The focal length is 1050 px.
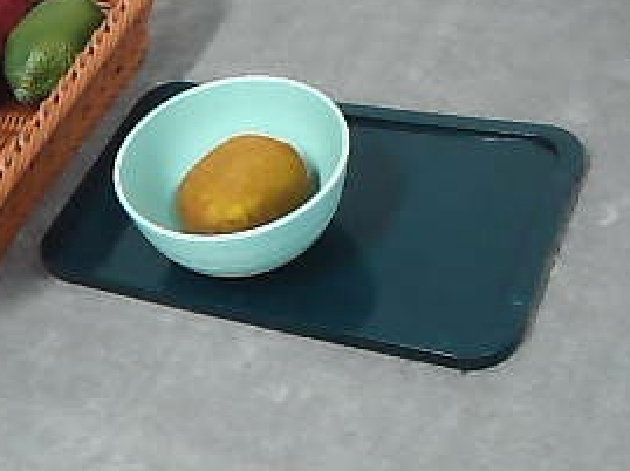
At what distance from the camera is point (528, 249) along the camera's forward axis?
1.751ft

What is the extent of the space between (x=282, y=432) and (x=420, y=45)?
0.943 ft

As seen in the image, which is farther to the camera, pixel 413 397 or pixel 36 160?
pixel 36 160

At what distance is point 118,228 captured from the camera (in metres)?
0.59

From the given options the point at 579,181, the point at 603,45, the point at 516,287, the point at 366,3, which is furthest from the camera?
the point at 366,3

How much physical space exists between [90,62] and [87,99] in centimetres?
2.7

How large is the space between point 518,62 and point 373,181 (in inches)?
4.88

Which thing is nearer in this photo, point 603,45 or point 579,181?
point 579,181

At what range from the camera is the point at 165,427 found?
1.616 ft

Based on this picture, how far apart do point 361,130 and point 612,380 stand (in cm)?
21.3

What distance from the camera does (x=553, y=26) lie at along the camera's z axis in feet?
2.16

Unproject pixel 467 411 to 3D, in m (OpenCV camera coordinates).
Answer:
(0.068, 0.079, 0.479)

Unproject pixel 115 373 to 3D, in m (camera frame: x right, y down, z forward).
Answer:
(-0.100, 0.069, 0.520)

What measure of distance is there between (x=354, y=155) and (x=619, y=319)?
0.18 meters

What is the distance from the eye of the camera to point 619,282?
51.9 centimetres

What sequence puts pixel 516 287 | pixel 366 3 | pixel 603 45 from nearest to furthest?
pixel 516 287
pixel 603 45
pixel 366 3

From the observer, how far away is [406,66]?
65.6 centimetres

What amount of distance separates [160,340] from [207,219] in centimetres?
6.7

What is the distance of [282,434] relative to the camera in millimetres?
482

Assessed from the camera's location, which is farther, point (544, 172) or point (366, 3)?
point (366, 3)

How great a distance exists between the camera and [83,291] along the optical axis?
0.56 metres

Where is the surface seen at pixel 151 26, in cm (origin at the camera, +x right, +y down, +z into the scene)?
(-11.1, -14.1, 72.5)

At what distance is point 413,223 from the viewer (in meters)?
0.56
